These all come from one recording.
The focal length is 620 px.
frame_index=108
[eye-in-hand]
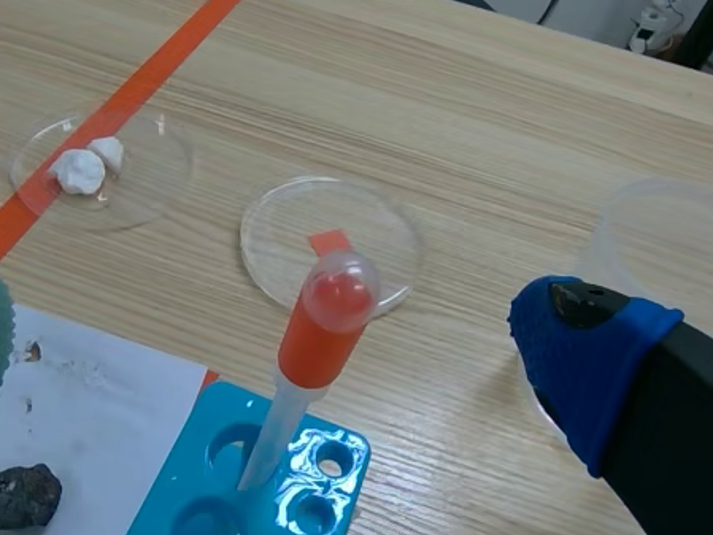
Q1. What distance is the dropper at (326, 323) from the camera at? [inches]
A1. 3.7 inches

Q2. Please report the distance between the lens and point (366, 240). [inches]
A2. 12.5 inches

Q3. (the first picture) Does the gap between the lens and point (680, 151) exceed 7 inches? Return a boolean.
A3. true

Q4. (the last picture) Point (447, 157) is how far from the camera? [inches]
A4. 14.7 inches

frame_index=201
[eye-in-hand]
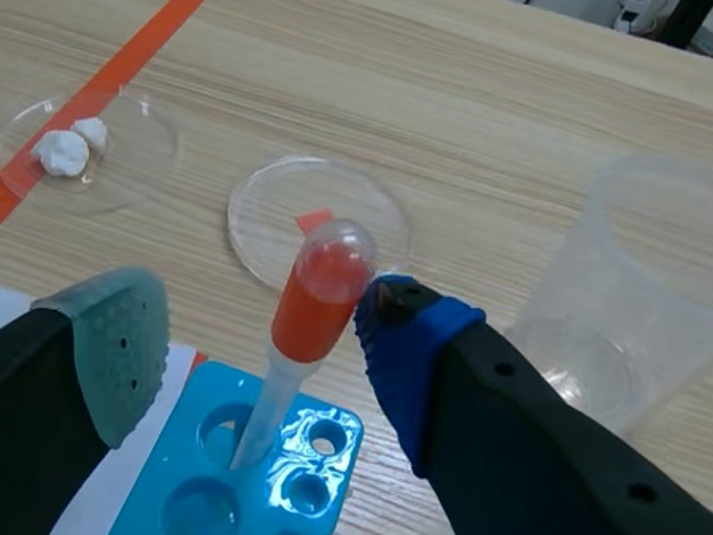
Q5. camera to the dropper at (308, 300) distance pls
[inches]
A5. 3.7 inches

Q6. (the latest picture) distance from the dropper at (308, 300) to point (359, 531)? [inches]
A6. 6.2 inches

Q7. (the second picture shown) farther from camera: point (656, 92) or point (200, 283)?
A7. point (656, 92)

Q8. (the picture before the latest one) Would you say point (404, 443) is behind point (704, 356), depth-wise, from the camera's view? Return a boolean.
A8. true

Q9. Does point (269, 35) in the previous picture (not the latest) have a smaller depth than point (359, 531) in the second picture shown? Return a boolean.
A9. false

